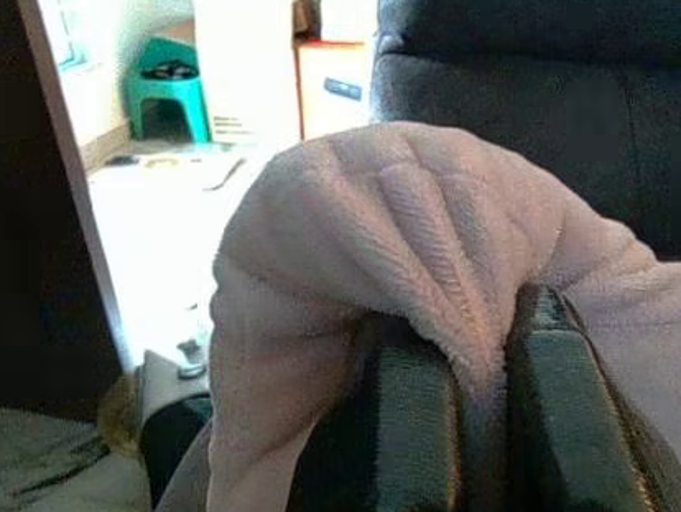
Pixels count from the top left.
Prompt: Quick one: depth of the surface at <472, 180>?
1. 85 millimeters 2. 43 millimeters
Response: 1

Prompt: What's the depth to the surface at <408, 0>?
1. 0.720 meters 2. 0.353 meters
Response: 1

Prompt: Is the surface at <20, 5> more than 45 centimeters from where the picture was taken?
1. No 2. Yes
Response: 2

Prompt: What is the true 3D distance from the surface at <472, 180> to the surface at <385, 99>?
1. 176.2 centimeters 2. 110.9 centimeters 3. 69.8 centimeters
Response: 3

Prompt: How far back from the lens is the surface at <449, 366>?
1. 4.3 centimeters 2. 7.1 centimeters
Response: 2

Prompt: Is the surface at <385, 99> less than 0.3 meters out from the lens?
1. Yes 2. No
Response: 2

